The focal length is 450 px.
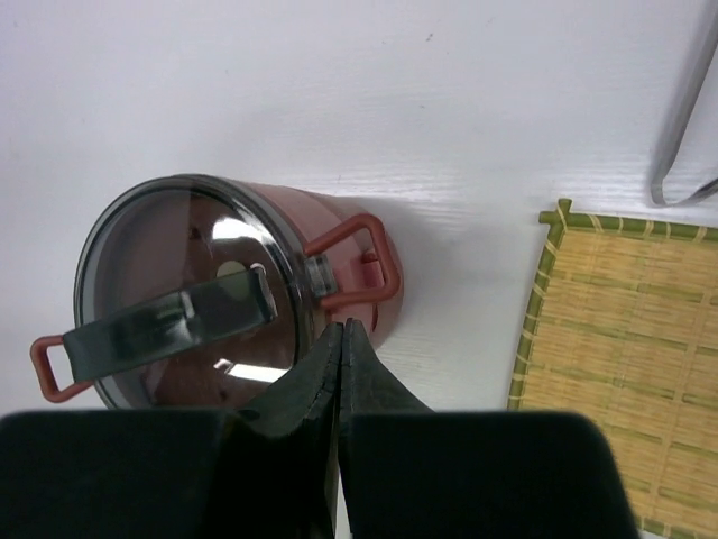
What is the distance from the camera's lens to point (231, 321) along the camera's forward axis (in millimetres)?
180

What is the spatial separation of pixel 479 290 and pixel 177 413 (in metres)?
0.319

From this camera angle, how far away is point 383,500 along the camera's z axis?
0.098 ft

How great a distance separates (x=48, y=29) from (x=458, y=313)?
50.6 centimetres

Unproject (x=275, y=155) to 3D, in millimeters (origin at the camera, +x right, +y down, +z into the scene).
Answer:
(-75, -101, 384)

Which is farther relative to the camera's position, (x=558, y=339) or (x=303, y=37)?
(x=303, y=37)

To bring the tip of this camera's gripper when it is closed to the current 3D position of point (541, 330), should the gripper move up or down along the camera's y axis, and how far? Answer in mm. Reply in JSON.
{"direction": "down", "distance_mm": 22}

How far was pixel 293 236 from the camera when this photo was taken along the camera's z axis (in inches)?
7.72

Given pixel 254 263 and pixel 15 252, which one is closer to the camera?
pixel 254 263

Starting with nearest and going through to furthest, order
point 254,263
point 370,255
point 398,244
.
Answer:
1. point 254,263
2. point 370,255
3. point 398,244

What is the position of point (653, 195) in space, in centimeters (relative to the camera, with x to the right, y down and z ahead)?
(19.3, -5.1, 29.0)

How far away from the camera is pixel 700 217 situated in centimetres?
28.2

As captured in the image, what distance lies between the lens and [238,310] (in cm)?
18.2

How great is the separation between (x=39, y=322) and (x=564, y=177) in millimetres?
572

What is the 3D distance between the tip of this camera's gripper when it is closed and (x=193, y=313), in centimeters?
6.5

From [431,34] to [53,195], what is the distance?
0.431 m

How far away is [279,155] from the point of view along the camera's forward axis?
0.382 meters

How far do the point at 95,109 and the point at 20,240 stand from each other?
19.0cm

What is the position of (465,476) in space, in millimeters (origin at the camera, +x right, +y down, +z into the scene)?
(7, 14, 31)

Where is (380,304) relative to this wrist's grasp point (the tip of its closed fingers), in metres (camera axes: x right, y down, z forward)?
(0.017, 0.001, 0.124)

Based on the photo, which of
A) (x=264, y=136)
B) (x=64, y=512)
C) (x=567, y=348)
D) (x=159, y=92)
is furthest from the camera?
(x=159, y=92)

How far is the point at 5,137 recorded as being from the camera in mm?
499

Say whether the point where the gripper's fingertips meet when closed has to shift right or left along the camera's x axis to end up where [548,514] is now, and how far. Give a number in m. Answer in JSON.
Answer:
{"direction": "right", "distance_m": 0.018}

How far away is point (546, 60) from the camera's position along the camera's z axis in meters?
0.304

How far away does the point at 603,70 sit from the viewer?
293 millimetres

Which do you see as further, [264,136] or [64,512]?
[264,136]

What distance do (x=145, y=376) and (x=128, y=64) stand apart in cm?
33.8
